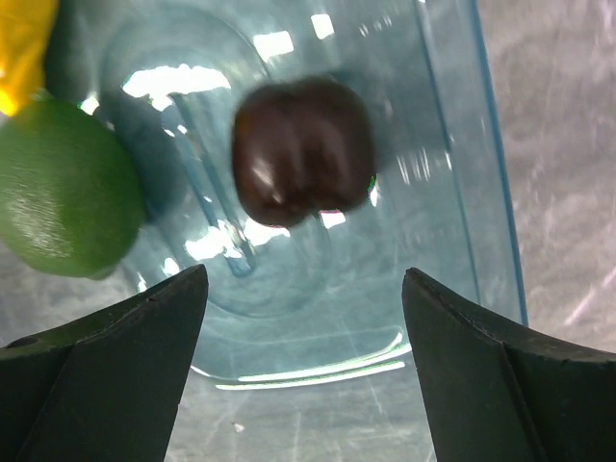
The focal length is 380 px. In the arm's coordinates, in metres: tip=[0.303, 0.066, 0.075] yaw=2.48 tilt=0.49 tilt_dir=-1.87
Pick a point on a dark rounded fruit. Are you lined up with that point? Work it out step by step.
Dark rounded fruit: pixel (302, 137)
Spot straight below the gripper: (329, 215)
Gap right in the picture ≈ -0.002 m
Gap up in the picture ≈ 0.050 m
Picture right, in the arm's axes = (cos(yaw), sin(yaw)) = (cos(2.48), sin(2.48)) = (-0.789, 0.614)
Picture up, in the arm's axes = (-sin(yaw), cos(yaw)) = (-0.614, -0.789)
Move = gap right * picture right + gap up * picture up = -0.002 * (-0.789, 0.614) + 0.050 * (-0.614, -0.789) = (-0.029, -0.041) m
Target = tip + move = (0.303, 0.066) + (-0.029, -0.041) = (0.274, 0.025) m
Distance to move = sqrt((-0.029)^2 + (-0.041)^2) = 0.050 m
Lined up (within 0.02 m)? 0.050 >= 0.02, so no
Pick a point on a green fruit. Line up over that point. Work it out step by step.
Green fruit: pixel (71, 196)
Spot straight below the gripper: (329, 215)
Gap right in the picture ≈ -0.105 m
Gap up in the picture ≈ 0.024 m
Picture right, in the arm's axes = (cos(yaw), sin(yaw)) = (cos(2.48), sin(2.48)) = (-0.789, 0.614)
Picture up, in the arm's axes = (-sin(yaw), cos(yaw)) = (-0.614, -0.789)
Move = gap right * picture right + gap up * picture up = -0.105 * (-0.789, 0.614) + 0.024 * (-0.614, -0.789) = (0.068, -0.083) m
Target = tip + move = (0.303, 0.066) + (0.068, -0.083) = (0.371, -0.017) m
Distance to move = sqrt(0.068^2 + (-0.083)^2) = 0.107 m
Lined up before moving (within 0.02 m)? 0.107 >= 0.02, so no
